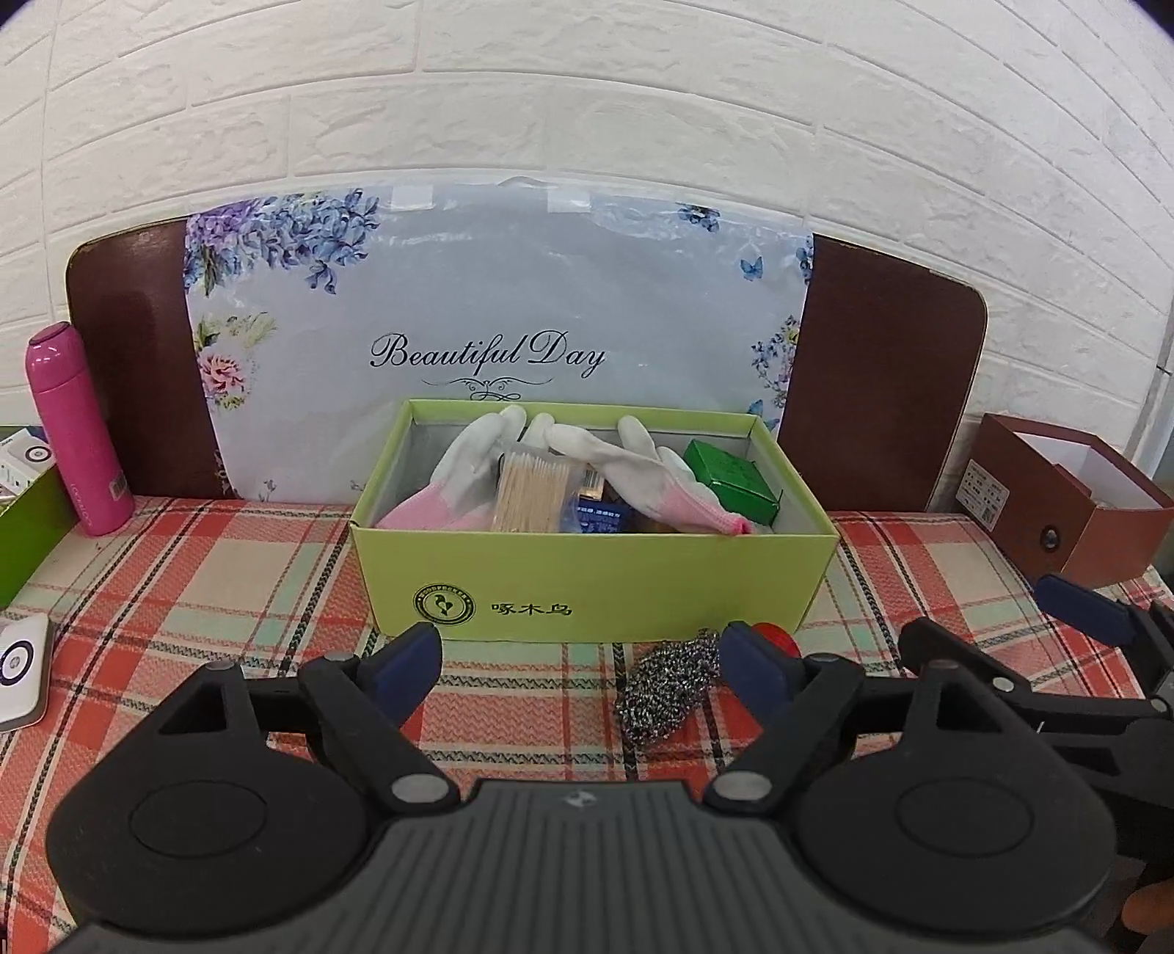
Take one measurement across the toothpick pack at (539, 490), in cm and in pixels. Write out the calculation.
Physical size ≈ 5.1 cm
Edge pixels: (498, 486), (578, 494)
Size in pixels = √((578 - 498)² + (494 - 486)²) = 80 px
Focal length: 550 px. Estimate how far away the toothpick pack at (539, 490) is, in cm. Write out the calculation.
Depth = focal length × physical size / size in pixels = 550 × 5.1 / 80 = 35.1 cm
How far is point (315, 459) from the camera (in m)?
0.41
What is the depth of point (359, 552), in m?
0.28
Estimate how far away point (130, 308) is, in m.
0.32
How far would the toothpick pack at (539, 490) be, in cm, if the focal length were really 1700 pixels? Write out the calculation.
Depth = focal length × physical size / size in pixels = 1700 × 5.1 / 80 = 108.4 cm
